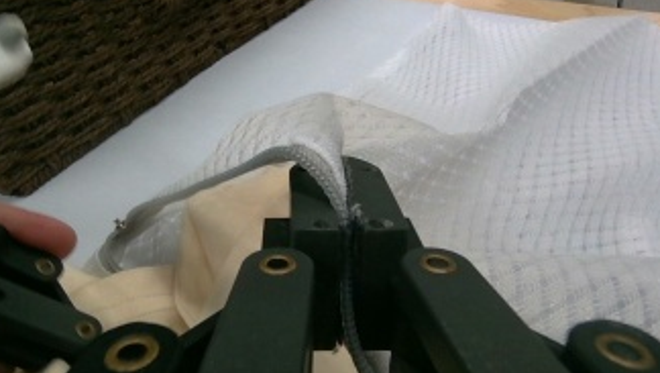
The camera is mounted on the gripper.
Give me the depth of the spot at pixel (x=5, y=155). Tell me briefly. The spot at pixel (x=5, y=155) has a depth from the camera of 23.9 centimeters.
Give me the depth of the spot at pixel (x=296, y=68). Tell me briefly. The spot at pixel (x=296, y=68) has a depth from the camera of 33.0 centimeters.
Give me the depth of the spot at pixel (x=347, y=321). Tell me briefly. The spot at pixel (x=347, y=321) has a depth from the camera of 8.5 centimeters.
Give me the depth of the spot at pixel (x=343, y=310). Tell me briefly. The spot at pixel (x=343, y=310) has a depth from the camera of 8.6 centimeters.
